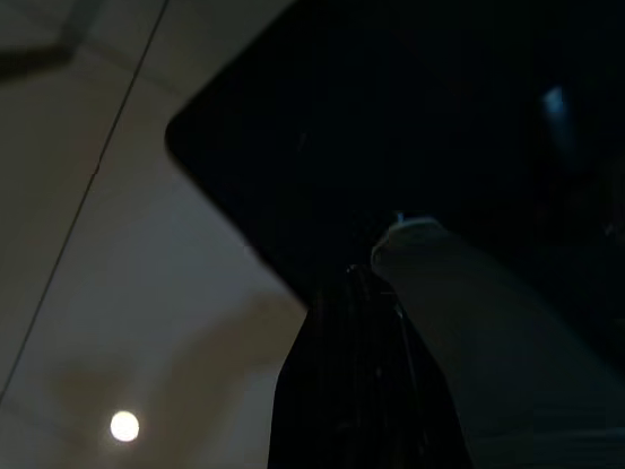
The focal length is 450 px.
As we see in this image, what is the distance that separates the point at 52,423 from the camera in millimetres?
860

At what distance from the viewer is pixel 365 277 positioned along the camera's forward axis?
0.330 ft

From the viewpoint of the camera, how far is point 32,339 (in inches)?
33.33

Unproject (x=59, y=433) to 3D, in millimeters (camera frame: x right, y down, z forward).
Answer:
(-477, 375, 862)

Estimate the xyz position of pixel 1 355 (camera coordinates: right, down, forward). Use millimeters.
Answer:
(-584, 227, 858)

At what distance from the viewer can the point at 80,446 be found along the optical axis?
86.3 cm

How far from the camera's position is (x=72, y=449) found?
86.4cm

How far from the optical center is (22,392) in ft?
2.81

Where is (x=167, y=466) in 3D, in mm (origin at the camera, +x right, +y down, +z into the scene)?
(-272, 437, 861)

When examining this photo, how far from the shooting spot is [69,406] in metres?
0.85

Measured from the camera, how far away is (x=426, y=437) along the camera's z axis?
68 millimetres

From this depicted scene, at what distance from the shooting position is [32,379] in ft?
2.80
